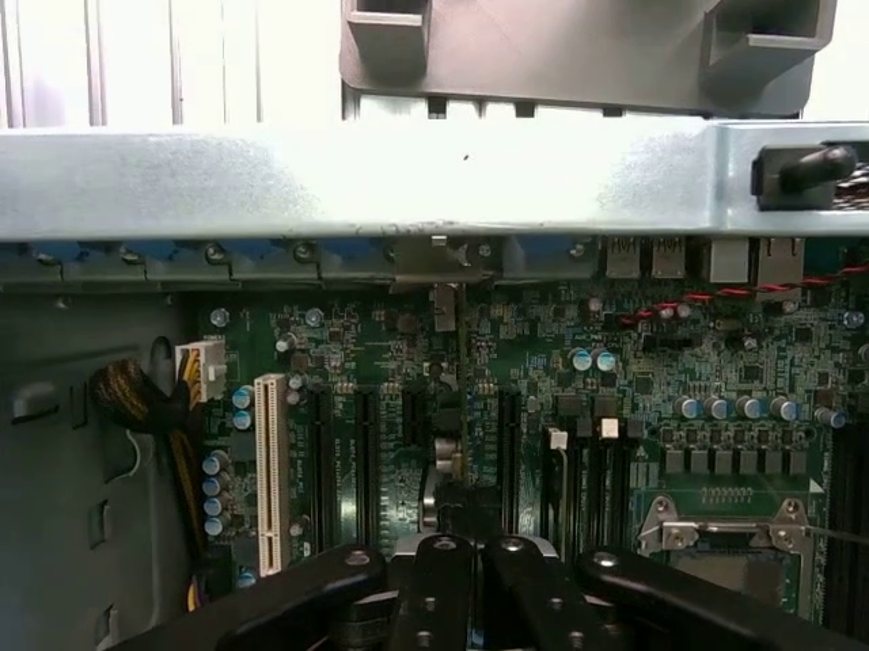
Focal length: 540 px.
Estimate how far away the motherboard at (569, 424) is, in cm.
23.4
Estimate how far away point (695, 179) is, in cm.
7.8
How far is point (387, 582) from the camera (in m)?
0.098
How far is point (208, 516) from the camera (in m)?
0.235
